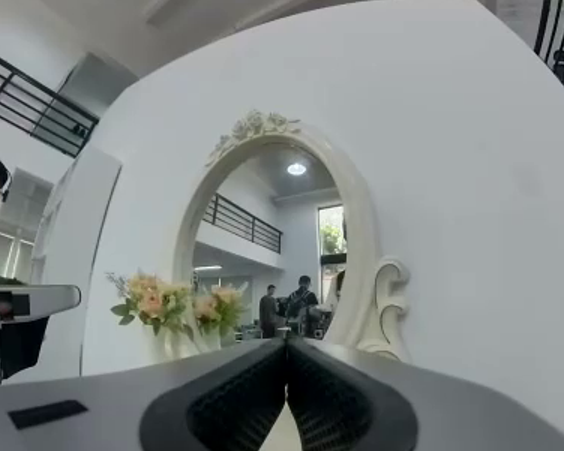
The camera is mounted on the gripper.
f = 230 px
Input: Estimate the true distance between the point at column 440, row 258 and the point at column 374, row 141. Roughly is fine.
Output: Roughly 27 cm in a straight line.
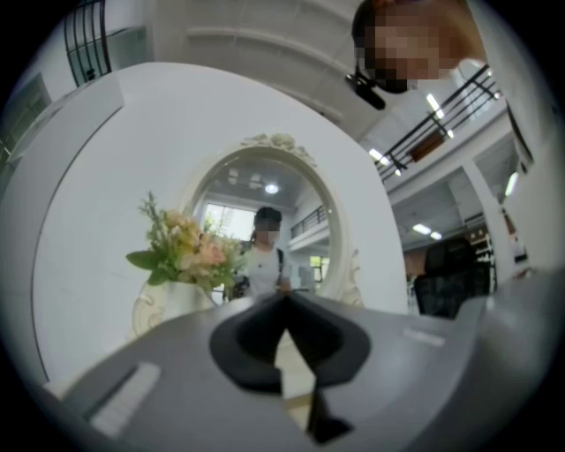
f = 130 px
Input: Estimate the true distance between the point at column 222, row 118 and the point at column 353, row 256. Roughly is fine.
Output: Roughly 79 cm in a straight line.
